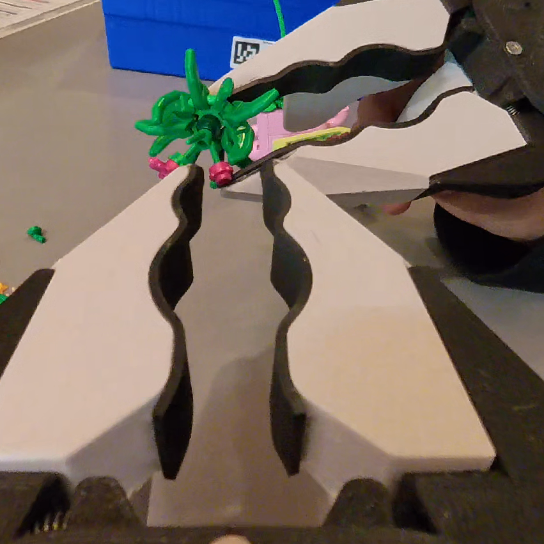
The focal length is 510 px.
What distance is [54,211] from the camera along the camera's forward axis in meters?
0.299

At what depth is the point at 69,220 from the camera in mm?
296

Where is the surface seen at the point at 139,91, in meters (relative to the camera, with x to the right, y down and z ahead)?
(-0.120, -0.164, 0.435)

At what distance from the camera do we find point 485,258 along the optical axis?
31.2 cm

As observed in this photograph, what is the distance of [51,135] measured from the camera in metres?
0.361

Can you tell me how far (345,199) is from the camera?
0.539 feet

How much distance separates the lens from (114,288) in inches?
3.50

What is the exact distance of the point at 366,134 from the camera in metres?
0.159

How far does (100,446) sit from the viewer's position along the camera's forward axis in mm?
67

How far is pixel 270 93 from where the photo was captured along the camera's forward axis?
148 millimetres

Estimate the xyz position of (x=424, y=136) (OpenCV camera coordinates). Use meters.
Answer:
(0.048, -0.045, 0.164)
